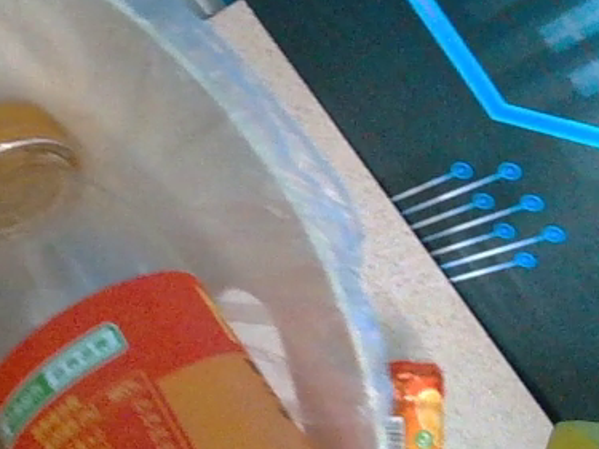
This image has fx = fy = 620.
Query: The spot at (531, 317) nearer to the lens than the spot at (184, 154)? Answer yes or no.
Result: no
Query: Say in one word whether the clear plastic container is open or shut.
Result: Open
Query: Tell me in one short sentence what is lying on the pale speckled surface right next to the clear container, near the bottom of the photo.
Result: A small orange packet is next to the clear container.
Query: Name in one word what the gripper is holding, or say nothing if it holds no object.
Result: Nothing
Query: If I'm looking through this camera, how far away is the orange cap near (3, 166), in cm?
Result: roughly 16.0cm
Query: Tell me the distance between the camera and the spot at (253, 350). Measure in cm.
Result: roughly 18.1cm
